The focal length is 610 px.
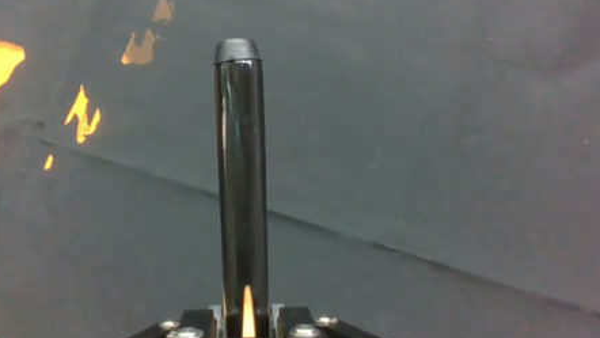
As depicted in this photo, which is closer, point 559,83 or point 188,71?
point 188,71

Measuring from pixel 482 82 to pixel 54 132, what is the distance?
259 mm

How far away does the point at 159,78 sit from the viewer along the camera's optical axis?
36.2cm

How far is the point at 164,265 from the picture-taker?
0.349 meters

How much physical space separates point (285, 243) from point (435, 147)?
107mm

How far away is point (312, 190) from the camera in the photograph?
36.4 centimetres

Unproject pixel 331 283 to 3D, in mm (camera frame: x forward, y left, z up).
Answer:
(358, -18, -66)

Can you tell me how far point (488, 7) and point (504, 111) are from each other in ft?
0.219

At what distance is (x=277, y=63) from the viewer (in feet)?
1.217

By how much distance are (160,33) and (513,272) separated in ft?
0.828

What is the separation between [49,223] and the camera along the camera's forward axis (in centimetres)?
34.5

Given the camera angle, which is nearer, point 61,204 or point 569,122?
point 61,204

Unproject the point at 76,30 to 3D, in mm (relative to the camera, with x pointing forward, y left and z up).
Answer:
(360, 135, 83)

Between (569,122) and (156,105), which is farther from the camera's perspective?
(569,122)

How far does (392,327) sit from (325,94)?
14.1cm

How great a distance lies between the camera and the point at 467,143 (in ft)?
1.238

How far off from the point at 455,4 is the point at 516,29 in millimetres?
41

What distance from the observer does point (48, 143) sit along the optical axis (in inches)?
13.77

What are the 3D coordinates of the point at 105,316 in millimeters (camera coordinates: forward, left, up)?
(342, 109, -83)

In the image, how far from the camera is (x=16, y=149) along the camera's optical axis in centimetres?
34.7

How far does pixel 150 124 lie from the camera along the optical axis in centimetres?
35.8
